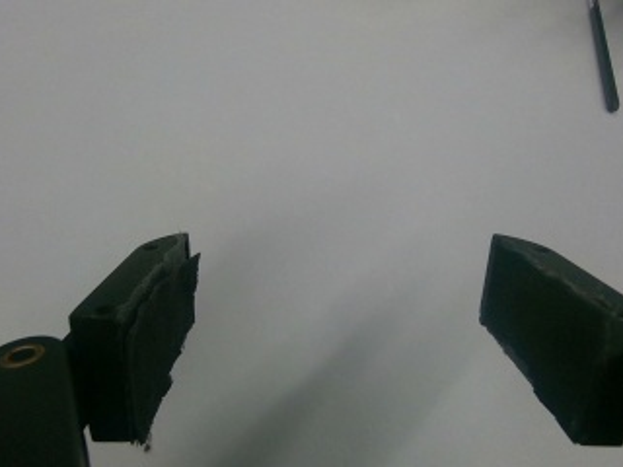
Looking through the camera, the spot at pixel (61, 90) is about 22.7cm away.
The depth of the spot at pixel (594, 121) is 25.4cm.
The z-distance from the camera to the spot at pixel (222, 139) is 21.9cm.
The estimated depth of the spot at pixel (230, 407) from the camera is 15.1cm.
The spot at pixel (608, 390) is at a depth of 6.9cm.
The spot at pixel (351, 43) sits 27.2cm from the camera.
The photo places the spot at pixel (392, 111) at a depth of 24.1cm.
